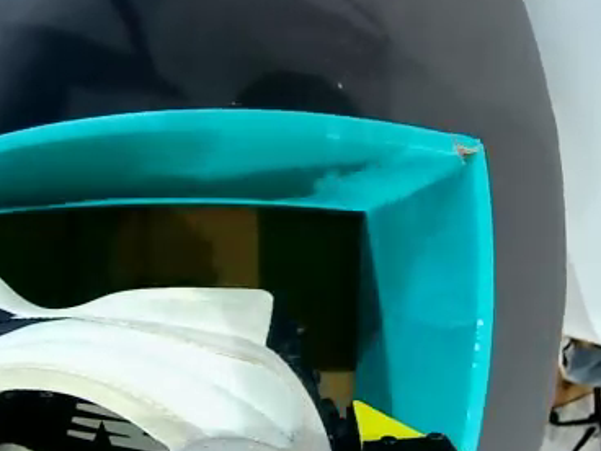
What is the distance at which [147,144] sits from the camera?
108mm

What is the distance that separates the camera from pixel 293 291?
23.2 centimetres

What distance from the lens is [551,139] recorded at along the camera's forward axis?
29.0 centimetres

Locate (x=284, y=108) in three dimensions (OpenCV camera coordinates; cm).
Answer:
(-1.2, -8.7, 24.6)

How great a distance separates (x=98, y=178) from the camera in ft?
0.477

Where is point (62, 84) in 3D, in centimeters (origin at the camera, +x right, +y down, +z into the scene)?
(-19.8, -12.5, 22.1)

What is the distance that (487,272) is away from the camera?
0.106 meters

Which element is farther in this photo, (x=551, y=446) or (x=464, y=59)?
(x=551, y=446)

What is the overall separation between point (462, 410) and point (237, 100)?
0.236 meters

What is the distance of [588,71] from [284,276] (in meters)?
0.929

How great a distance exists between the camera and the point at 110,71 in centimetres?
22.8

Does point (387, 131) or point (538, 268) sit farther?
point (538, 268)

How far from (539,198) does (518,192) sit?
0.032 meters

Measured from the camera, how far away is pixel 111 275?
21.5 centimetres

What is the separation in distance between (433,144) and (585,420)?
178.4cm

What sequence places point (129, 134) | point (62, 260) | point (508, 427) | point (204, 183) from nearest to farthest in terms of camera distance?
point (129, 134) < point (204, 183) < point (62, 260) < point (508, 427)

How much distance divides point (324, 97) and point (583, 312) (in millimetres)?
869

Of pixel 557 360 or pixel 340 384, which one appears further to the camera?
pixel 557 360

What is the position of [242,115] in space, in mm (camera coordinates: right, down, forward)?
(-18, -34, 101)

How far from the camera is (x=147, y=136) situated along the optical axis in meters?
0.100

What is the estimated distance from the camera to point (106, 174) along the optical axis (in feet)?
0.457

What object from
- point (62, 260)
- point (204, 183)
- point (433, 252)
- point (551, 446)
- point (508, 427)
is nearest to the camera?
point (433, 252)

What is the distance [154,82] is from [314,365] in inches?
9.55
